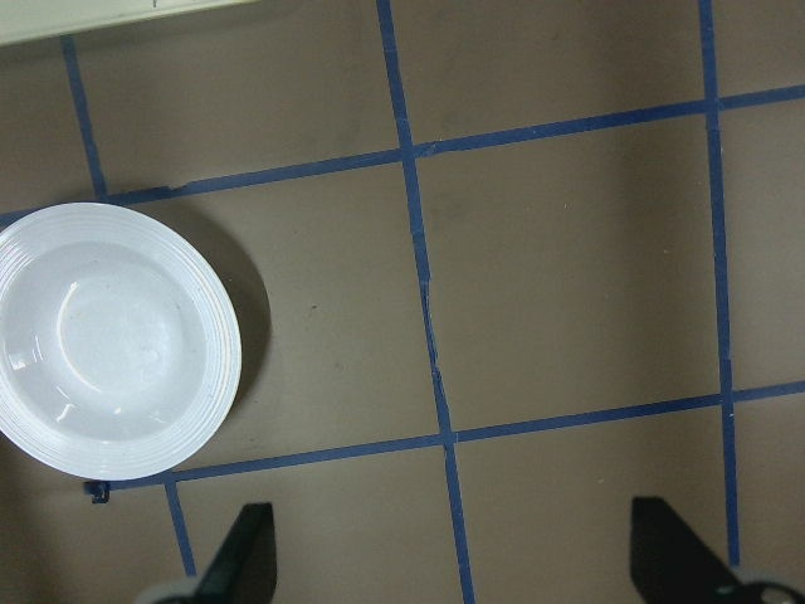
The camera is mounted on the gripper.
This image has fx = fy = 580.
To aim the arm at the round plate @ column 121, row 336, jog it 9.7 inches left and 0.0 inches up.
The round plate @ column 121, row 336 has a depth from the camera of 18.7 inches.
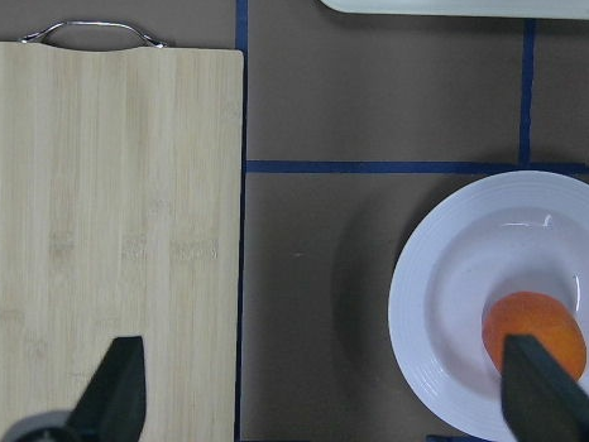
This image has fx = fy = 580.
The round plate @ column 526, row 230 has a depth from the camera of 19.2 inches.
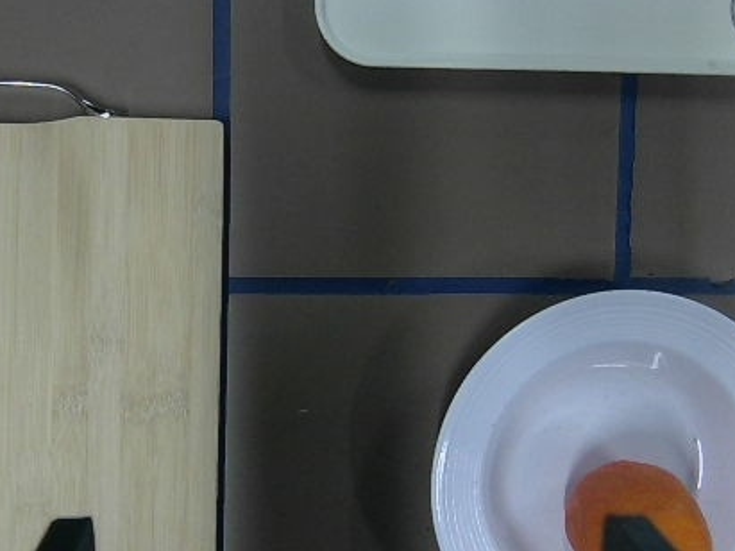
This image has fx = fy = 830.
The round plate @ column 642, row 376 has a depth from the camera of 19.2 inches.
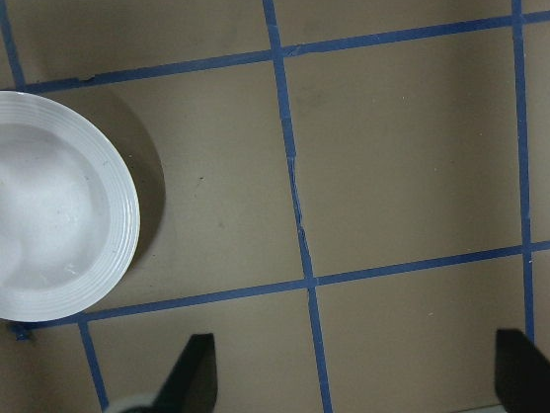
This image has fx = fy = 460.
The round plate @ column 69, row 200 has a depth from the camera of 17.7 inches.
